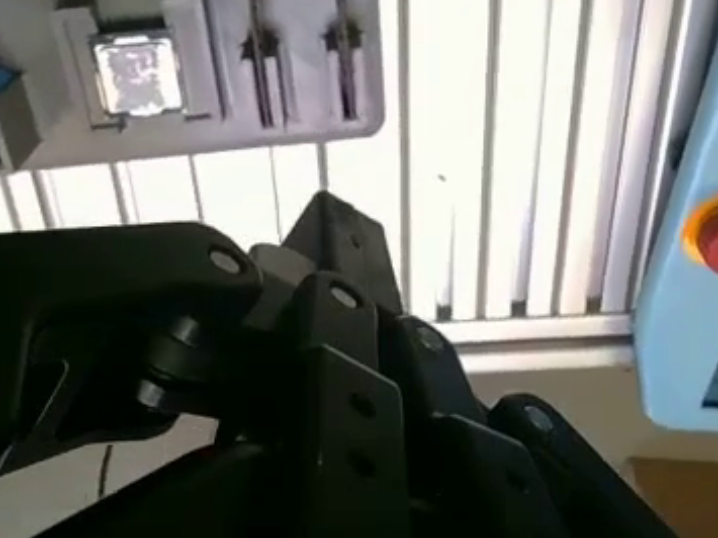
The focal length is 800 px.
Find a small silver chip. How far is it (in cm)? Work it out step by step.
Location: (138, 75)
Edges: (132, 36), (144, 116)
Size in the image = sqrt((144 - 132)^2 + (116 - 36)^2) = 81 px
Real size: about 3.4 cm
Distance = focal length * real size / size in the image = 800 * 3.4 / 81 = 33.6 cm
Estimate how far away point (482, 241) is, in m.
0.406
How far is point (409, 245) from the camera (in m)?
0.408
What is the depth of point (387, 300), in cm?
13.3
